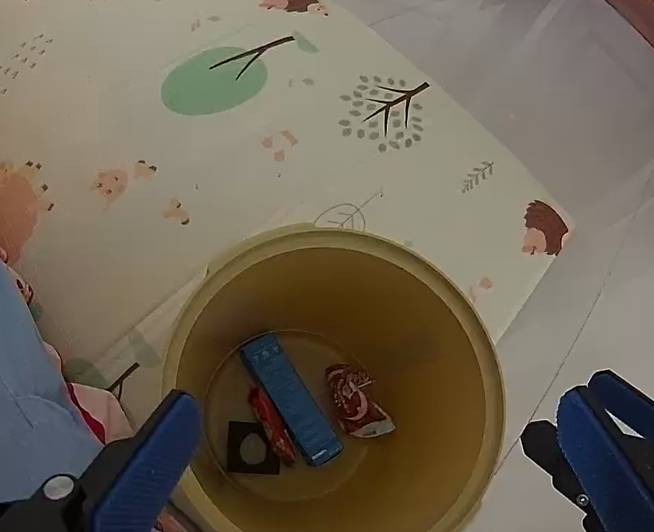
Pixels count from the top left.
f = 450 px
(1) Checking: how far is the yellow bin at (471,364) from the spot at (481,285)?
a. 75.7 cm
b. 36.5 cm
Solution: b
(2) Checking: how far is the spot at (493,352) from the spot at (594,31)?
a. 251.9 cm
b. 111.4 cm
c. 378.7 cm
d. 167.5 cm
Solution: d
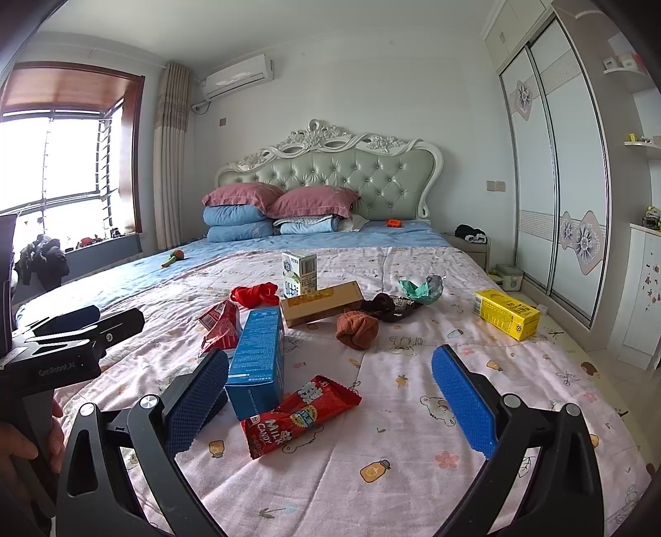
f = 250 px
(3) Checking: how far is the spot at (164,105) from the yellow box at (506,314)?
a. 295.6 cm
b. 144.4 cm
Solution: a
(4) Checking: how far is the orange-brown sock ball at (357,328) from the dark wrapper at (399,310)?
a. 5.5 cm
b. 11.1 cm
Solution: b
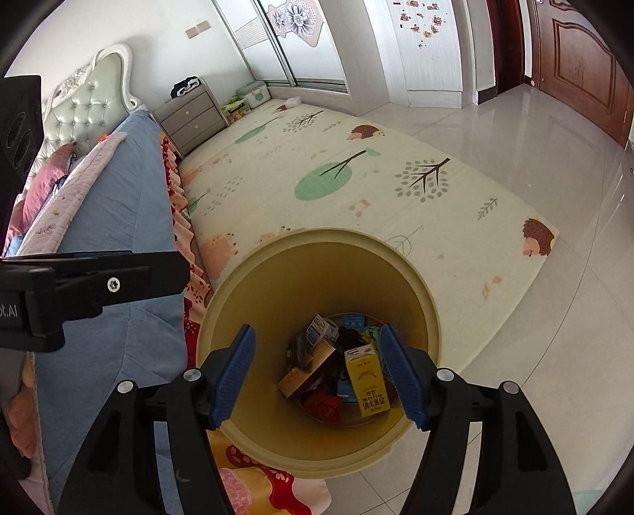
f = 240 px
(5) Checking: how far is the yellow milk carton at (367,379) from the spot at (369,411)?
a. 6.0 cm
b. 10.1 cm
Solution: a
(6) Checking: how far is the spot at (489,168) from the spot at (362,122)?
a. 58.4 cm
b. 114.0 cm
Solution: a
